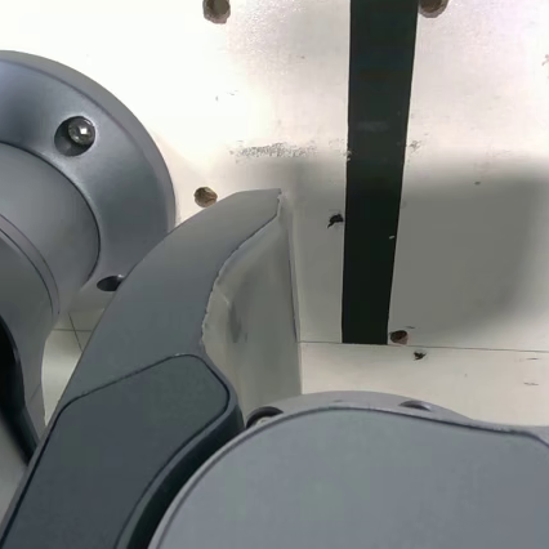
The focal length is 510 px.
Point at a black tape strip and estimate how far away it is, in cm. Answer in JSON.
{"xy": [382, 150], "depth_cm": 17.5}
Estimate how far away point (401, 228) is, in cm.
19.2
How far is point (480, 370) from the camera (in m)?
0.230
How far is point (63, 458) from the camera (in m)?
0.064
